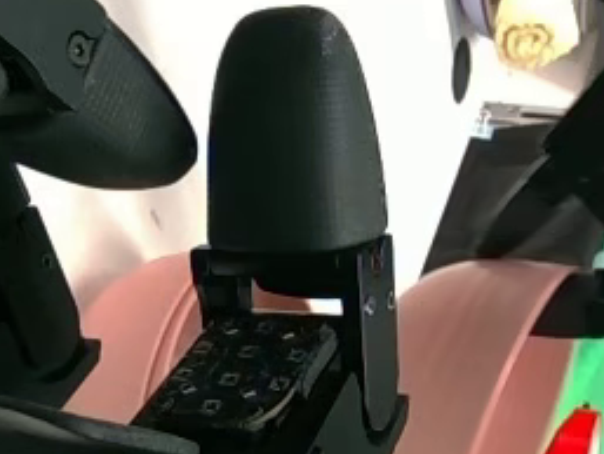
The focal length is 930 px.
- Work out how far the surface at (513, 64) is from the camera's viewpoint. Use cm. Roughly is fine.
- 78 centimetres
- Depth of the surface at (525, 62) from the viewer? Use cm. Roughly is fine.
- 77 centimetres
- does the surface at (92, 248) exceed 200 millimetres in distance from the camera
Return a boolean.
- True
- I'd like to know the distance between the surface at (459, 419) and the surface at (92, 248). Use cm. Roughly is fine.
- 17 centimetres
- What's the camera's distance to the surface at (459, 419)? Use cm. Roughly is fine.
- 27 centimetres
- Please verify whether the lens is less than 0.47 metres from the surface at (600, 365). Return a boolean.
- False
